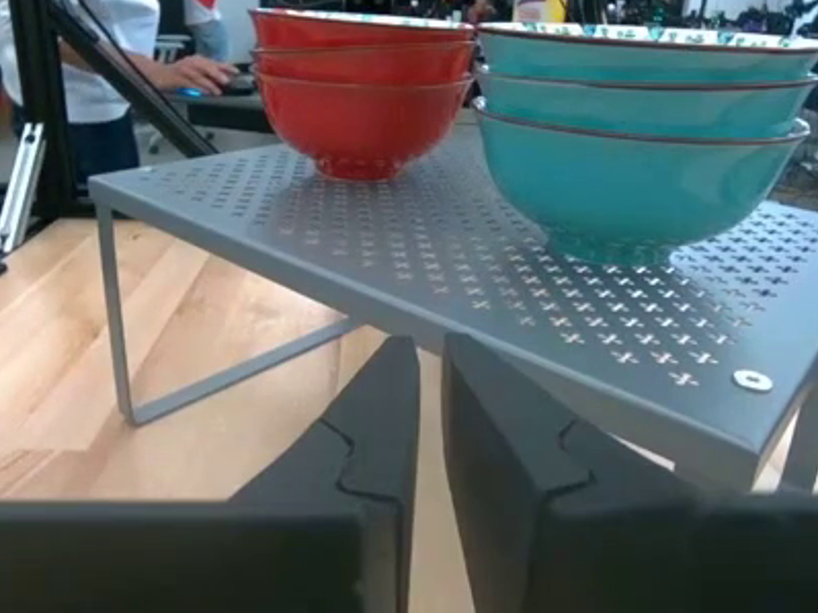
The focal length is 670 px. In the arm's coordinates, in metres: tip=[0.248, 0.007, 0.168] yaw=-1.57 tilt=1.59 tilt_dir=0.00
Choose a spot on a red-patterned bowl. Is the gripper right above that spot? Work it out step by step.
Red-patterned bowl: at (288, 29)
Spot straight below the gripper: below the picture
Offset right in the picture ≈ -0.049 m
Offset up in the picture ≈ 0.219 m
Picture right, in the arm's axes = (cos(yaw), sin(yaw)) = (cos(-1.57), sin(-1.57)) = (0.001, -1.000)
Picture up, in the arm's axes = (-sin(yaw), cos(yaw)) = (1.000, 0.001)
Move = offset right × picture right + offset up × picture up = -0.049 × (0.001, -1.000) + 0.219 × (1.000, 0.001) = (0.219, 0.049) m
Target = tip + move = (0.248, 0.007) + (0.219, 0.049) = (0.467, 0.056) m
Distance to move = √(0.219² + 0.049²) = 0.224 m
Lined up (within 0.02 m)? 0.224 ≥ 0.02, so no
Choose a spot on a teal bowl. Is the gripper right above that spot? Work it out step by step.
Teal bowl: at (626, 195)
Spot straight below the gripper: below the picture
Offset right in the picture ≈ 0.070 m
Offset up in the picture ≈ 0.105 m
Picture right, in the arm's axes = (cos(yaw), sin(yaw)) = (cos(-1.57), sin(-1.57)) = (0.001, -1.000)
Picture up, in the arm's axes = (-sin(yaw), cos(yaw)) = (1.000, 0.001)
Move = offset right × picture right + offset up × picture up = 0.070 × (0.001, -1.000) + 0.105 × (1.000, 0.001) = (0.105, -0.070) m
Target = tip + move = (0.248, 0.007) + (0.105, -0.070) = (0.353, -0.063) m
Distance to move = √(0.105² + (-0.070)²) = 0.126 m
Lined up (within 0.02 m)? 0.126 ≥ 0.02, so no
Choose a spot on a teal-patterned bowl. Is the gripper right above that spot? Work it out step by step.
Teal-patterned bowl: at (534, 50)
Spot straight below the gripper: below the picture
Offset right in the picture ≈ 0.040 m
Offset up in the picture ≈ 0.122 m
Picture right, in the arm's axes = (cos(yaw), sin(yaw)) = (cos(-1.57), sin(-1.57)) = (0.001, -1.000)
Picture up, in the arm's axes = (-sin(yaw), cos(yaw)) = (1.000, 0.001)
Move = offset right × picture right + offset up × picture up = 0.040 × (0.001, -1.000) + 0.122 × (1.000, 0.001) = (0.122, -0.040) m
Target = tip + move = (0.248, 0.007) + (0.122, -0.040) = (0.370, -0.033) m
Distance to move = √(0.122² + (-0.040)²) = 0.128 m
Lined up (within 0.02 m)? 0.128 ≥ 0.02, so no
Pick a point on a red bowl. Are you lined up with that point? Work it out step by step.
Red bowl: at (361, 128)
Spot straight below the gripper: below the picture
Offset right in the picture ≈ -0.014 m
Offset up in the picture ≈ 0.221 m
Picture right, in the arm's axes = (cos(yaw), sin(yaw)) = (cos(-1.57), sin(-1.57)) = (0.001, -1.000)
Picture up, in the arm's axes = (-sin(yaw), cos(yaw)) = (1.000, 0.001)
Move = offset right × picture right + offset up × picture up = -0.014 × (0.001, -1.000) + 0.221 × (1.000, 0.001) = (0.221, 0.014) m
Target = tip + move = (0.248, 0.007) + (0.221, 0.014) = (0.469, 0.021) m
Distance to move = √(0.221² + 0.014²) = 0.221 m
Lined up (within 0.02 m)? 0.221 ≥ 0.02, so no
